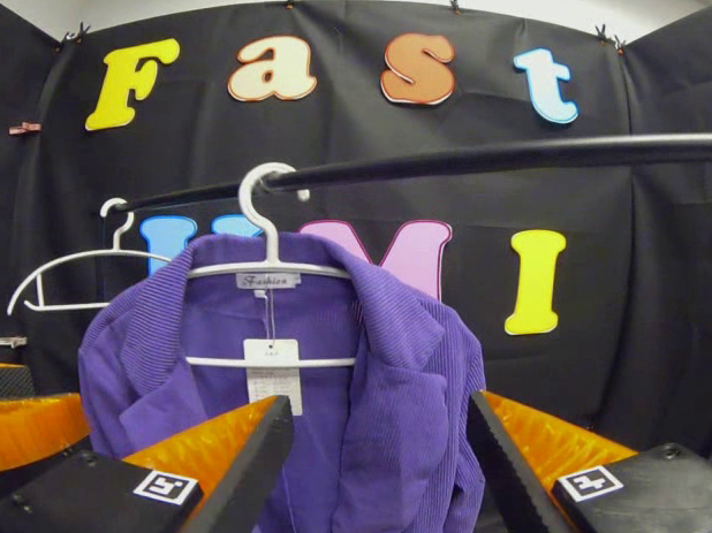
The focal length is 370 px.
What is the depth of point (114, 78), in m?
0.772
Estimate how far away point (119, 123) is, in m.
0.770
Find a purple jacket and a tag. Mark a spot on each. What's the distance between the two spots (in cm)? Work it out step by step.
Purple jacket: pixel (377, 495), depth ≈ 26.3 cm
Tag: pixel (249, 280), depth ≈ 29.1 cm
Difference in the image plane ≈ 26.1 cm
Depth difference = 29.1 − 26.3 = 2.8 cm
Distance = √(difference in the image plane² + depth difference²) = √(26.1² + 2.8²) = 26.2 cm
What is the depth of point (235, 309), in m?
0.294
